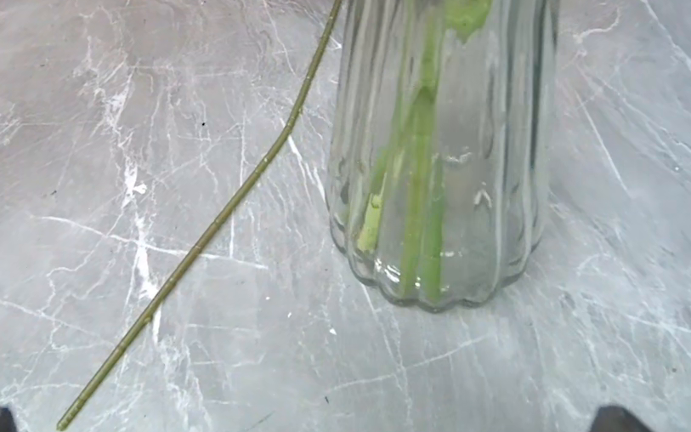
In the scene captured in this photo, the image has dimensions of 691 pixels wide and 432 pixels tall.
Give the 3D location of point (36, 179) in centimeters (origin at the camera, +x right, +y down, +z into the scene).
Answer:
(-18.8, -2.2, 33.7)

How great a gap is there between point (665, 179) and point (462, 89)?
195 mm

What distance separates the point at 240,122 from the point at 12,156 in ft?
0.479

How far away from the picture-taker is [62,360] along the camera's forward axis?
288 millimetres

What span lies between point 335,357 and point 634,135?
0.201 m

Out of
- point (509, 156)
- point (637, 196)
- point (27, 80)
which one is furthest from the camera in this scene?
point (27, 80)

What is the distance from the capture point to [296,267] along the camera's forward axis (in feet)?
0.997

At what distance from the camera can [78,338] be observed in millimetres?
293

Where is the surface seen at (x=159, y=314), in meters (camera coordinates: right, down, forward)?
(-0.095, 0.044, 0.296)

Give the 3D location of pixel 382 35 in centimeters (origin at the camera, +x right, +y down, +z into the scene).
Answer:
(1.1, -5.3, 17.2)

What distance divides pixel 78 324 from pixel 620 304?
0.264 metres

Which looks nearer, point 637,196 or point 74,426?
point 74,426

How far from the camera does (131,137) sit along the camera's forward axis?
13.66 inches

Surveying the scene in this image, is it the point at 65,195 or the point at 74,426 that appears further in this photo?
the point at 65,195

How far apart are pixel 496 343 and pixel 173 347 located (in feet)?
0.502

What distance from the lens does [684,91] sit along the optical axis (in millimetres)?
342

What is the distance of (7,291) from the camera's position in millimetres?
306

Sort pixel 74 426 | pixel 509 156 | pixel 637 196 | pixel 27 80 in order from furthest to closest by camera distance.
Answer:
pixel 27 80
pixel 637 196
pixel 74 426
pixel 509 156

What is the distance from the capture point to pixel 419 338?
286 mm

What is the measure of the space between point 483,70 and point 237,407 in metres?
0.185

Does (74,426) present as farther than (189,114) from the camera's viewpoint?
No

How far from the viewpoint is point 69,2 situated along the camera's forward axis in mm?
409

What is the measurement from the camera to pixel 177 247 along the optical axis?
1.025ft
